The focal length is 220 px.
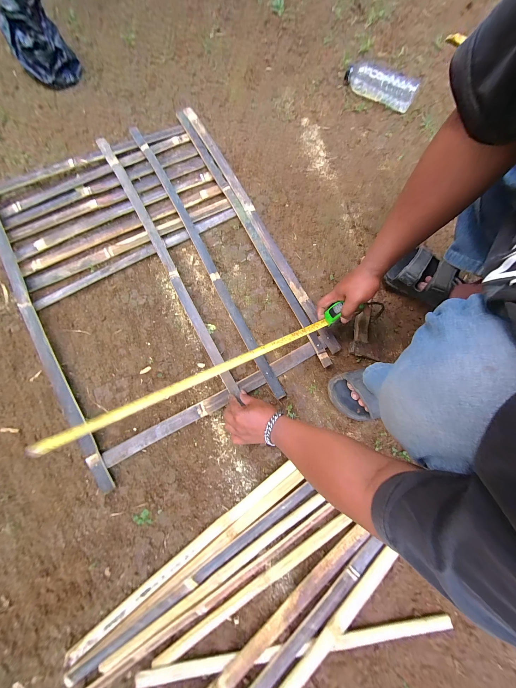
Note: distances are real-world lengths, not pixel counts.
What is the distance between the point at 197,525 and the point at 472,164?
74.6 cm

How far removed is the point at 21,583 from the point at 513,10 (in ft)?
3.501

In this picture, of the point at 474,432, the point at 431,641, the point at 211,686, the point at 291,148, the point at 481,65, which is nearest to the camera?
the point at 474,432

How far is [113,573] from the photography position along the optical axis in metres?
0.458

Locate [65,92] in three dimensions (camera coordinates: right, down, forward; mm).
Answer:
(-632, -828, 718)

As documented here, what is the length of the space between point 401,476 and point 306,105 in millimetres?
1034

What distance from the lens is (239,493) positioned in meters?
0.494

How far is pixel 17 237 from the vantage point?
0.607 metres

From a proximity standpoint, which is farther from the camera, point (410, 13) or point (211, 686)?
point (410, 13)

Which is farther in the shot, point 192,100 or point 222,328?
point 192,100

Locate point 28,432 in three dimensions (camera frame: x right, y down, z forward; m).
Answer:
(-0.537, 0.206, 0.511)

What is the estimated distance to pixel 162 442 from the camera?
0.515 metres

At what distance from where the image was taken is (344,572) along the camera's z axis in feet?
1.552

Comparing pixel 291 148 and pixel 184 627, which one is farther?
pixel 291 148

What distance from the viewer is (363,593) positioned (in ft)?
1.558

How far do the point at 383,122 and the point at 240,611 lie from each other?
136.5 cm

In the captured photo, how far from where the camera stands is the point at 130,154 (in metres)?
0.659

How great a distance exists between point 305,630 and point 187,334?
2.217 ft

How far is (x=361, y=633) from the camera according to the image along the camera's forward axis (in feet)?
1.496

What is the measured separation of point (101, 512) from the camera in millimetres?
482

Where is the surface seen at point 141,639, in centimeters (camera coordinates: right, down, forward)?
(-22.9, 57.7, 42.7)

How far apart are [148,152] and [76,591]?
1.105 metres

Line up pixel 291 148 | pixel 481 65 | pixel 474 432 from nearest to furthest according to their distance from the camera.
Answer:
pixel 474 432 → pixel 481 65 → pixel 291 148
